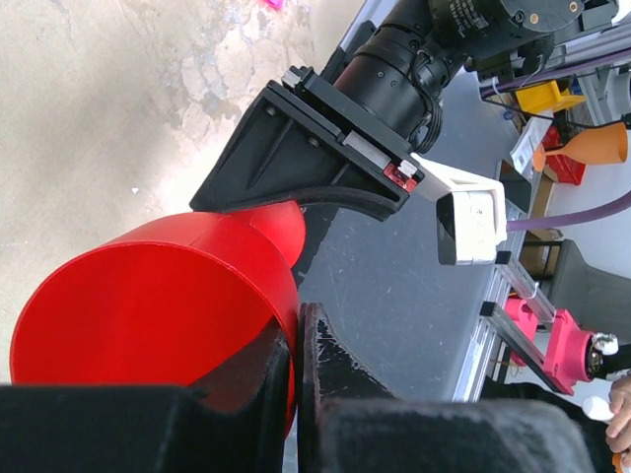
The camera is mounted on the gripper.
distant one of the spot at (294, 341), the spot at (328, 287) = the spot at (328, 287)
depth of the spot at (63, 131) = 357 mm
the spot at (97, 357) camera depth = 148 mm
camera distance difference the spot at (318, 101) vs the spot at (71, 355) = 89 mm
